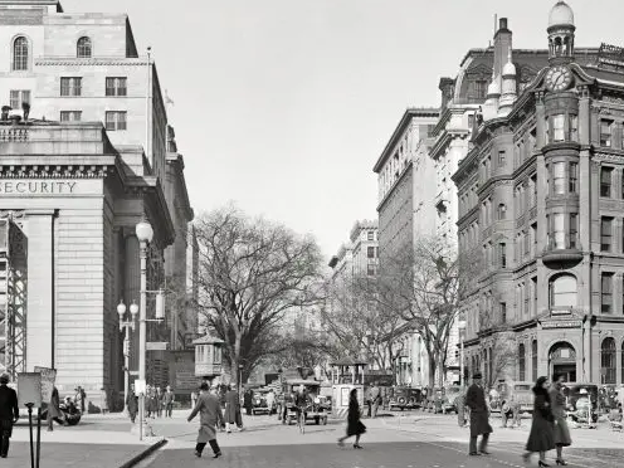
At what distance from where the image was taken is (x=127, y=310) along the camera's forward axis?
2864 inches

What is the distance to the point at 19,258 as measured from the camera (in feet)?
201

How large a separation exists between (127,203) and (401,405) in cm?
2072

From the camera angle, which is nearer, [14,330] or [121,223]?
[14,330]

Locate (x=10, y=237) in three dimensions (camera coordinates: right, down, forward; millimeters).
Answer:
(-15142, 159, 60265)

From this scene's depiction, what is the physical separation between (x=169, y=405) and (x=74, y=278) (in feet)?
26.9

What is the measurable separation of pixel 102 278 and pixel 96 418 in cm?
879

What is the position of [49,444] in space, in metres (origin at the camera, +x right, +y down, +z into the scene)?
(-6.62, 5.32, 30.19)

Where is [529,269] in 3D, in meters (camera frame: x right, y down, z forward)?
(14.09, 2.33, 76.96)

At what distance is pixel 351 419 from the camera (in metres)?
29.9

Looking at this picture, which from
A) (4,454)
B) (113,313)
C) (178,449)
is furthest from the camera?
(113,313)

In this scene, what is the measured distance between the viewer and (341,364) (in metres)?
71.8

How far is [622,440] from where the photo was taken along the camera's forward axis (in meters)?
34.8

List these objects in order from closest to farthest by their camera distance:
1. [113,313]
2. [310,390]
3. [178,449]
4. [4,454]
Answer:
[4,454], [178,449], [310,390], [113,313]

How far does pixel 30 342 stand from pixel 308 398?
19.5 metres

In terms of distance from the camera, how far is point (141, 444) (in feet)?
101

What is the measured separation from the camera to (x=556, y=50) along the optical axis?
78.5 meters

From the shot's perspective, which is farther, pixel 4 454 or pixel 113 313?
pixel 113 313

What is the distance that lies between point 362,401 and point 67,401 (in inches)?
996

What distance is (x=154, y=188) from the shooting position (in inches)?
2886

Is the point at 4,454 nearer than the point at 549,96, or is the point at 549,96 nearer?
the point at 4,454

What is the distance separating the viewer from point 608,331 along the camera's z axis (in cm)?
7140

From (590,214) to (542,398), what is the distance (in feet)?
167
